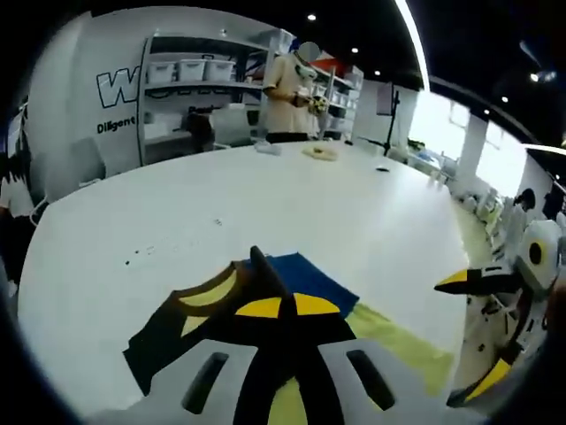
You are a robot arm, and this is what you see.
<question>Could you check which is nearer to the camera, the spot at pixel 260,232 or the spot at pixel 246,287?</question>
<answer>Looks like the spot at pixel 246,287.</answer>
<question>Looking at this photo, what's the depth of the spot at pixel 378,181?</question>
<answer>Close to 83.2 centimetres.</answer>
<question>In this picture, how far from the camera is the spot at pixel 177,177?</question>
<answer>Close to 58.8 centimetres.</answer>
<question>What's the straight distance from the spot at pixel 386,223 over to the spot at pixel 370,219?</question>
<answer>Straight line: 5.1 centimetres.</answer>
